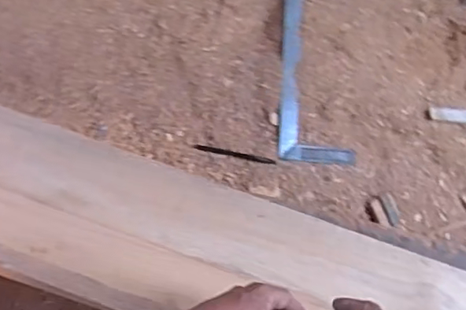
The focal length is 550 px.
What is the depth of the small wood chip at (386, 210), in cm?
94.3
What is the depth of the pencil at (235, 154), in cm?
95.6
